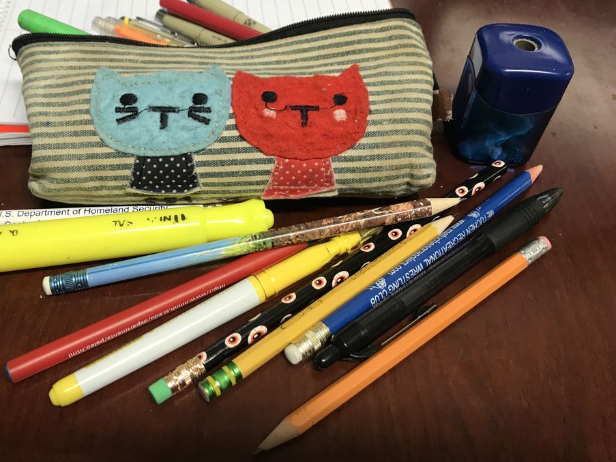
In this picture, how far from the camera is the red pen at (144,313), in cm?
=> 32.9cm
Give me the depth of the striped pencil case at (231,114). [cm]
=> 35.8cm
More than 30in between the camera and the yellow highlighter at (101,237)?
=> no
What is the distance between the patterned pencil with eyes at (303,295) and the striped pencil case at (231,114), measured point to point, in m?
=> 0.086m
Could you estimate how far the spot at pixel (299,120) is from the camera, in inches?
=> 14.1in
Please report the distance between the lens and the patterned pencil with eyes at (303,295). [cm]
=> 33.5cm
